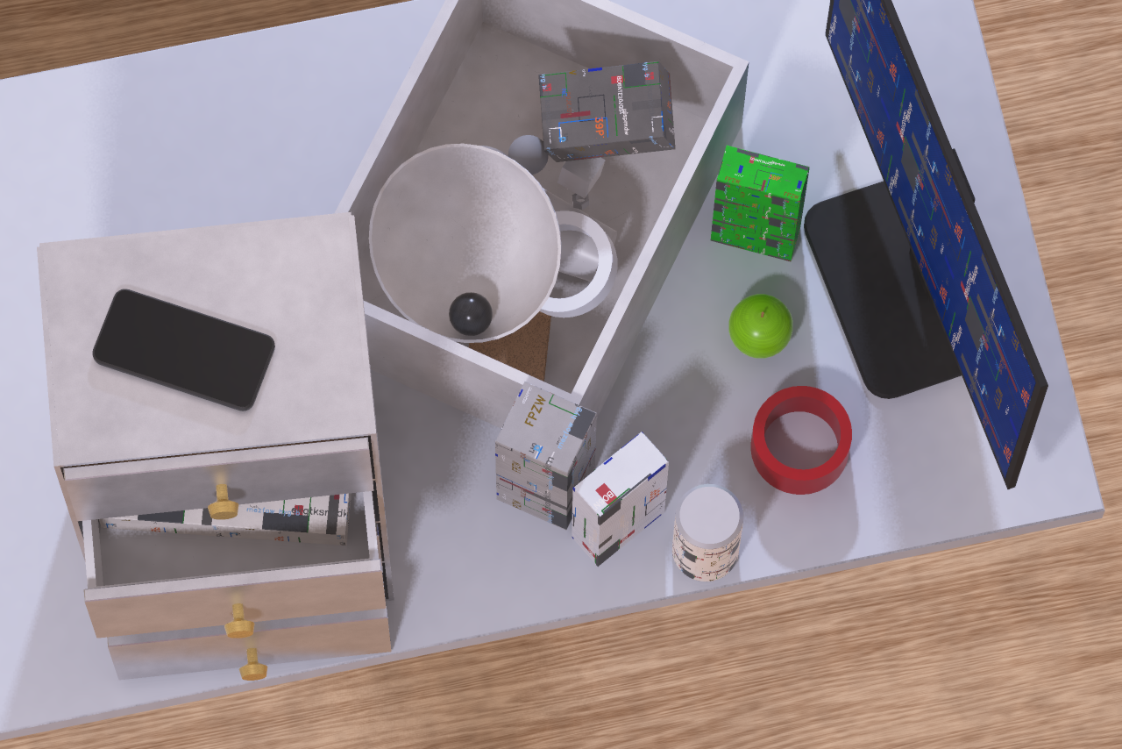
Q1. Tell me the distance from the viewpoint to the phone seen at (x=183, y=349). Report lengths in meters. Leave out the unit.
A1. 4.12

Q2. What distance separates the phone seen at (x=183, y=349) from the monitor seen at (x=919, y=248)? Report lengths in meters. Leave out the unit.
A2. 0.85

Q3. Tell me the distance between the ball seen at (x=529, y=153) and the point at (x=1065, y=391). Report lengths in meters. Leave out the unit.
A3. 0.59

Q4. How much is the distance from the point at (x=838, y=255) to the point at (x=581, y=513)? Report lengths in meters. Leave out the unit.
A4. 0.42

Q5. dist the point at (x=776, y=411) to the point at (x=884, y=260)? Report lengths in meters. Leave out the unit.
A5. 0.20

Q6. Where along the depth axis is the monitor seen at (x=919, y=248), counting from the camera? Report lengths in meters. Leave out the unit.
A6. 4.61

